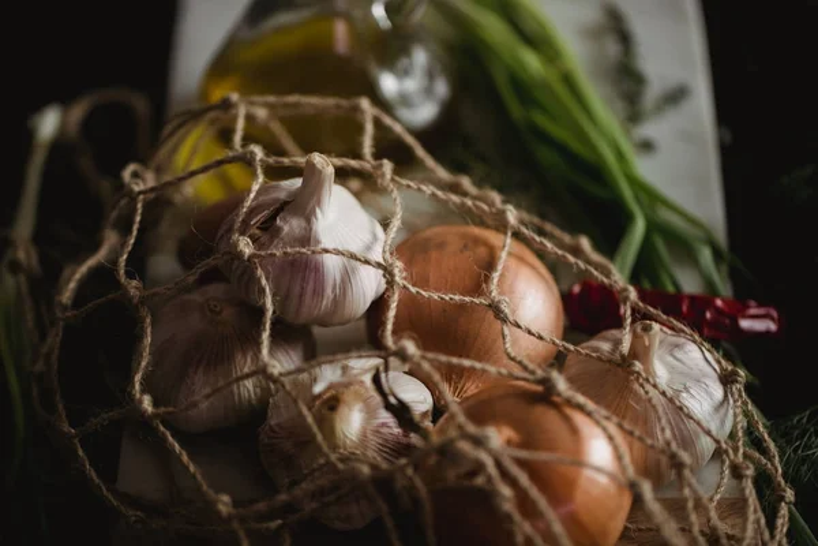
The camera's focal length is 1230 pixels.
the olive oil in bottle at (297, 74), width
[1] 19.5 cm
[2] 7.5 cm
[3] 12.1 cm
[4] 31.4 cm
[2] 7.5 cm
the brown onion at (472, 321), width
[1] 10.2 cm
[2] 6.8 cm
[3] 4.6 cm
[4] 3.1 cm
[2] 6.8 cm
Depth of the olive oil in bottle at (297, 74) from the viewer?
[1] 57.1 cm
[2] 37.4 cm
[1] 57.1 cm
